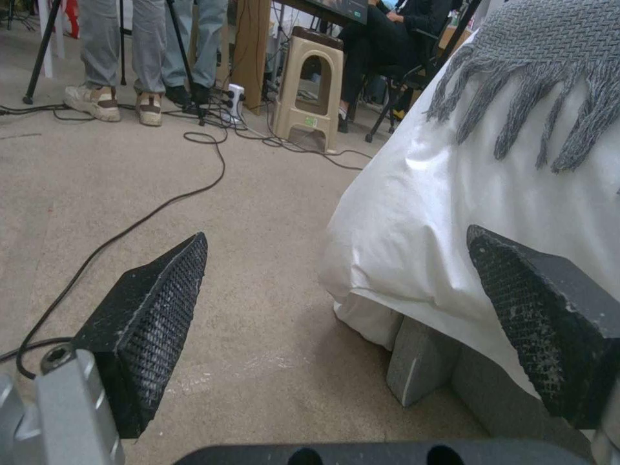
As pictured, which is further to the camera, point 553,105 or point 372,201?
point 372,201

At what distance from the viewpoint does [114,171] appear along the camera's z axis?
95.3 centimetres

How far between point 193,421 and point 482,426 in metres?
0.509

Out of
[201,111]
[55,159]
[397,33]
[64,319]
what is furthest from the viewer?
[397,33]

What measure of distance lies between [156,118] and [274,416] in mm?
1131

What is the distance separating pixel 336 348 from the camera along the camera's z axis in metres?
0.647

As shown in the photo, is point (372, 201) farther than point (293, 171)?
No

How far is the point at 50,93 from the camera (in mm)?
1314

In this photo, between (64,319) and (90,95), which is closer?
(64,319)

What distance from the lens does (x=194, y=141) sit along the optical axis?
4.271 feet

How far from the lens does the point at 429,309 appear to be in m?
0.466

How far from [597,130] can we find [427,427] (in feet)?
1.389

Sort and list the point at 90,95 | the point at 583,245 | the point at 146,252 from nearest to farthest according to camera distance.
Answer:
the point at 583,245
the point at 146,252
the point at 90,95

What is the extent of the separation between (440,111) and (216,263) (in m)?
0.552

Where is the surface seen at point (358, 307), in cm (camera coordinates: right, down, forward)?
(9.3, 11.1, 62.8)

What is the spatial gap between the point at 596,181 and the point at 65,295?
0.778m

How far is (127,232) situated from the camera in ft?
2.468

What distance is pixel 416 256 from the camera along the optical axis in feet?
1.446

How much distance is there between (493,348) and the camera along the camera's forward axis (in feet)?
1.430

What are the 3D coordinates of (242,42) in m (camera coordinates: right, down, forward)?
(-0.418, -0.866, 1.898)

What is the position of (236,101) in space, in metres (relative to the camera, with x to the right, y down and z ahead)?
(-0.389, -0.511, 1.632)

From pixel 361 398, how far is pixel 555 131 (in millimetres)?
421

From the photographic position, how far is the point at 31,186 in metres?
0.786
